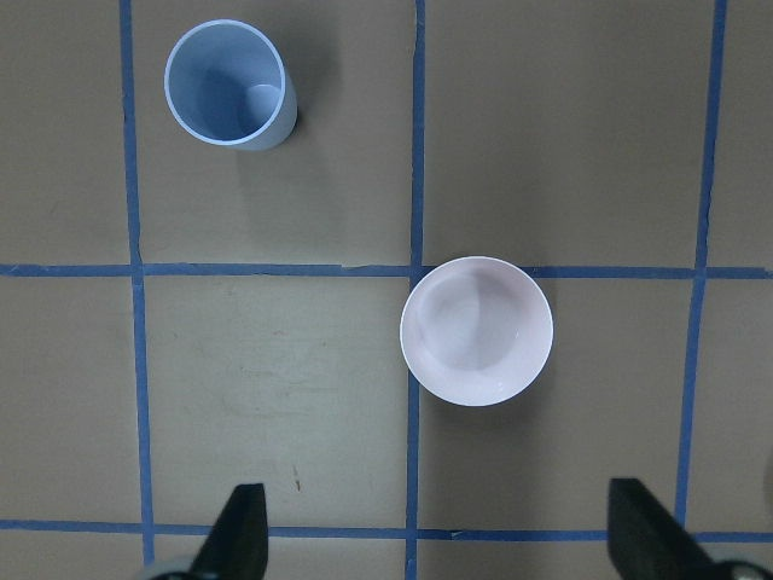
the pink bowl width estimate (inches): 4.9
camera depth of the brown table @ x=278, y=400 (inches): 19.5
